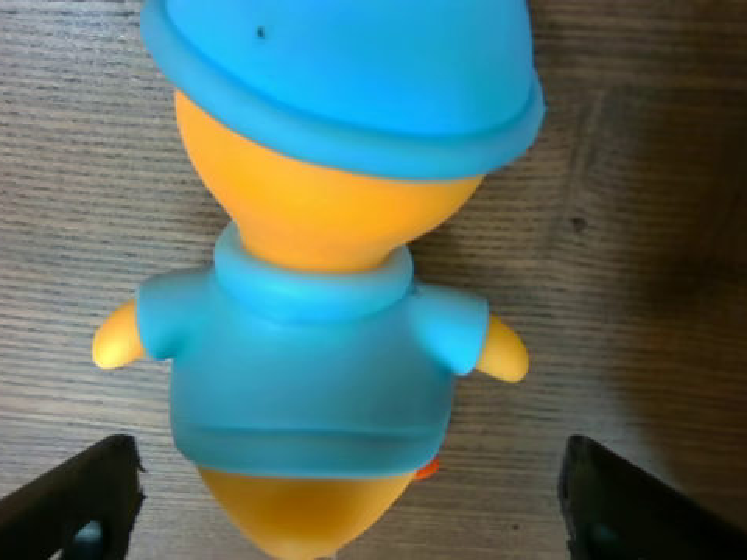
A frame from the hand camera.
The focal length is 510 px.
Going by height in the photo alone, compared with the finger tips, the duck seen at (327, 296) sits higher.
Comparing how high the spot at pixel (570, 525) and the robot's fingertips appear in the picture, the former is lower.
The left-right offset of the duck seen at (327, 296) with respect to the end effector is 0.3 centimetres left.
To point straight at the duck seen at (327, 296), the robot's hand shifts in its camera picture up.
